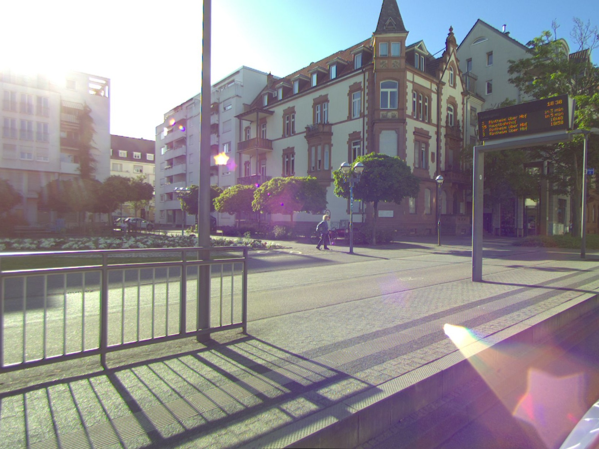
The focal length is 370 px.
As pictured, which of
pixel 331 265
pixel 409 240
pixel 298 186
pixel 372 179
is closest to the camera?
pixel 331 265

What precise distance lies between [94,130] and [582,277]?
2019 inches

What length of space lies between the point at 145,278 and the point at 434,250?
42.5 feet

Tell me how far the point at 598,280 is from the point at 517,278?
142 centimetres

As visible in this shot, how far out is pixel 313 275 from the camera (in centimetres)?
934

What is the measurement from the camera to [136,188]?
3087 centimetres

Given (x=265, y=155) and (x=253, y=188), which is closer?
(x=253, y=188)

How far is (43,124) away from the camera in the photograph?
42.7 m

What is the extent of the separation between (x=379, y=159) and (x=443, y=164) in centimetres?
1563

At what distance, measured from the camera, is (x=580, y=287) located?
21.3ft

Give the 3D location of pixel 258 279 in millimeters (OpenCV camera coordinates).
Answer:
(-966, 1244, 8734)

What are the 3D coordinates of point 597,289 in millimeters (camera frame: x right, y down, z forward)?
(5100, 1075, 6260)

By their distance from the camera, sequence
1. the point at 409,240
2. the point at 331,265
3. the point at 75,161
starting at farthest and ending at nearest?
the point at 75,161 > the point at 409,240 > the point at 331,265

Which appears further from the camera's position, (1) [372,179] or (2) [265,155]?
(2) [265,155]

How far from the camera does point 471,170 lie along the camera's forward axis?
3463 cm

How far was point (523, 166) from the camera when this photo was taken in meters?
29.9

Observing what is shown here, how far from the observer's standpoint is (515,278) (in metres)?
7.84

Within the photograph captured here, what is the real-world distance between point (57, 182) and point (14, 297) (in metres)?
37.2

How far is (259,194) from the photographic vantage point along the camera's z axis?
1098 inches

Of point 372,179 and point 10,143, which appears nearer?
point 372,179

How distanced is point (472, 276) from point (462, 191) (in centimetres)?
3004

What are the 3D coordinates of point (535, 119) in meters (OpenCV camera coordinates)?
(4.49, -1.93, 6.94)

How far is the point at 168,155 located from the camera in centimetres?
6323
